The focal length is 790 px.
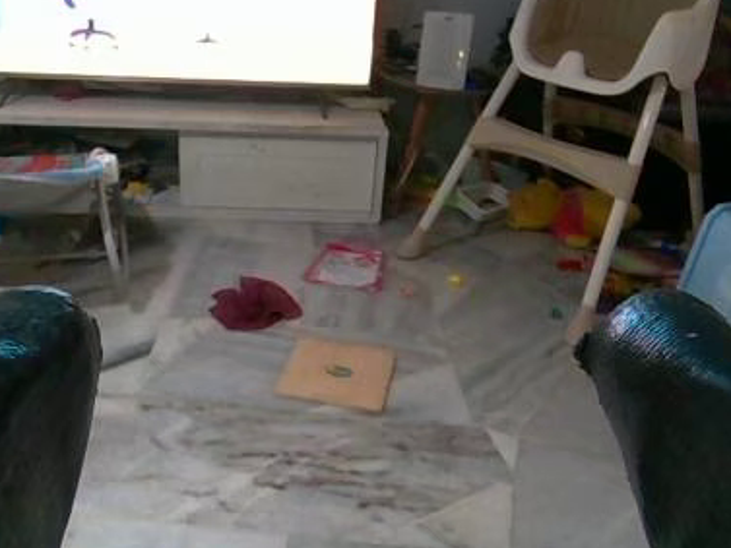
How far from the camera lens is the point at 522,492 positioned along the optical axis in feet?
4.379

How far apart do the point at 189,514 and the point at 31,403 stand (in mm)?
1220

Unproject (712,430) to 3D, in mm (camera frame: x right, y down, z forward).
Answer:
(33, 15, 79)

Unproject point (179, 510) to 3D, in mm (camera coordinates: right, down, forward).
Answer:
(-295, 375, 1218)

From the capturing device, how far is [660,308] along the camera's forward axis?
9.7cm

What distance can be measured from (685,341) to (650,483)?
16 millimetres

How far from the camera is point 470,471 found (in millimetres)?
1370

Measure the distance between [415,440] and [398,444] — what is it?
0.118 ft

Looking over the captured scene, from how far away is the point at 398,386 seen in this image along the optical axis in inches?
61.89

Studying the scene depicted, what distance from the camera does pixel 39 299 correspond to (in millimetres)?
93

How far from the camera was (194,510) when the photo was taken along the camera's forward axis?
1.221 m

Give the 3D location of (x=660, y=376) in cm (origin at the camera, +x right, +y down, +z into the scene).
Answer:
(3.3, 1.2, 9.2)

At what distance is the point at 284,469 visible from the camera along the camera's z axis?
52.14 inches

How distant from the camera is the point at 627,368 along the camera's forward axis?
0.324ft

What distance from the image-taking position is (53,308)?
92 millimetres
